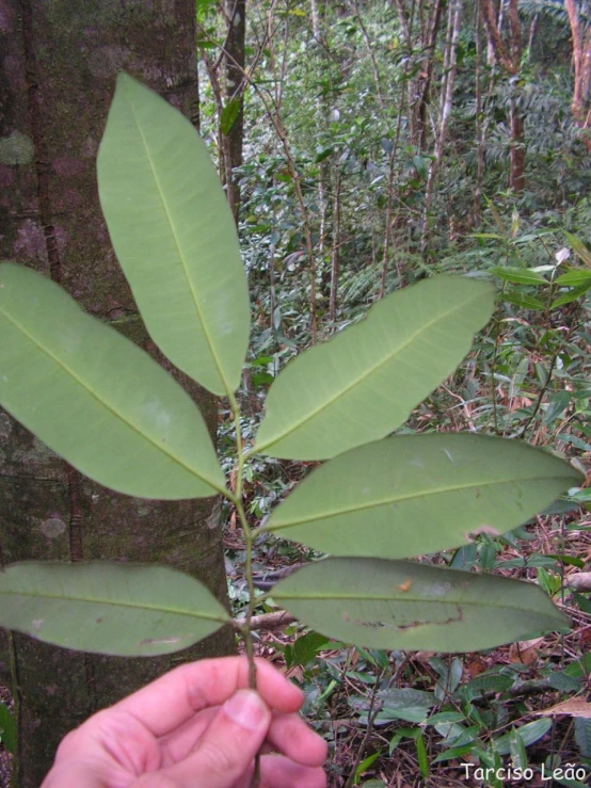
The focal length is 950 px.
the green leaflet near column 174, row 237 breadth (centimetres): 5.0
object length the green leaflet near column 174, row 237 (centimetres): 14.0
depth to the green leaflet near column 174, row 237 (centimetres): 39.4
